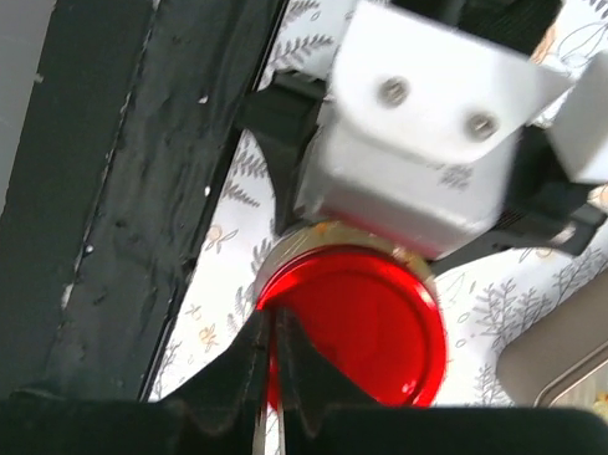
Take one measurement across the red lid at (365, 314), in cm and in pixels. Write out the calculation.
True size: about 5.8 cm
Edges: (294, 259), (442, 374)
Size in the image = sqrt((442 - 294)^2 + (374 - 259)^2) = 187 px
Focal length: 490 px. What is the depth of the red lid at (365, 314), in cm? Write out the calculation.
Depth = focal length * true size / size in the image = 490 * 5.8 / 187 = 15.2 cm
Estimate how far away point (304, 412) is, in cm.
7.4
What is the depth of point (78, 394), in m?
0.32
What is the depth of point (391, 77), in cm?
10.4
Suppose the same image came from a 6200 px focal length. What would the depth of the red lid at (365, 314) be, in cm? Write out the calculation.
Depth = focal length * true size / size in the image = 6200 * 5.8 / 187 = 192.3 cm
